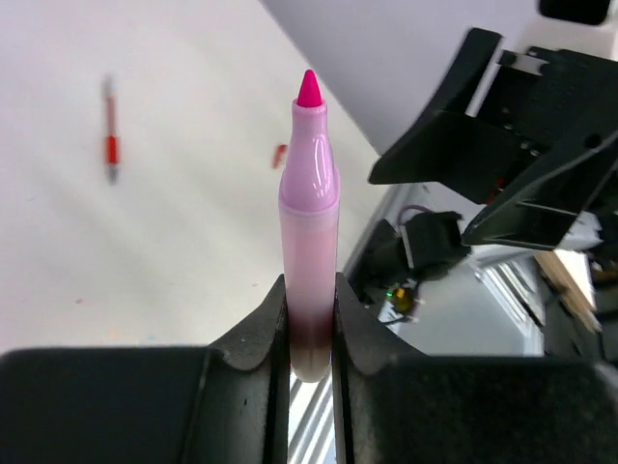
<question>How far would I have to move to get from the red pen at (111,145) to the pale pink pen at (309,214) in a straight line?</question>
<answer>36.8 cm.</answer>
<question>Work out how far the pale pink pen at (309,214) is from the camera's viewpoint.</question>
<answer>8.5 cm.</answer>
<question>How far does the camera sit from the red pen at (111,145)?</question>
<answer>38.0 cm.</answer>
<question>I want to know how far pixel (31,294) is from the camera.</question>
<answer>29.8 cm.</answer>
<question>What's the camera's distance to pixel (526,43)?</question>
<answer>23.5 cm.</answer>
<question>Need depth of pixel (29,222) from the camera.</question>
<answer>31.4 cm.</answer>
